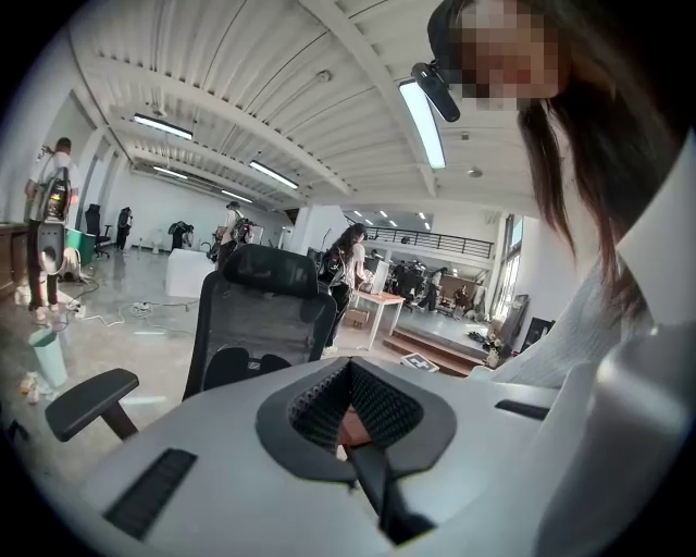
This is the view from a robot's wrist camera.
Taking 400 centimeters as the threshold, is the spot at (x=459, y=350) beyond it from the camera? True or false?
false

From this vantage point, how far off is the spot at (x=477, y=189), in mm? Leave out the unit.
2237

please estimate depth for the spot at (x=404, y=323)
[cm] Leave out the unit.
314.0

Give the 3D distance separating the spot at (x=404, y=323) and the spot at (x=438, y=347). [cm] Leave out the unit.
90.7

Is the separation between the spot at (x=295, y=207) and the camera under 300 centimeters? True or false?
false

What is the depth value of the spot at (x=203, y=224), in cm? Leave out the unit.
437.6

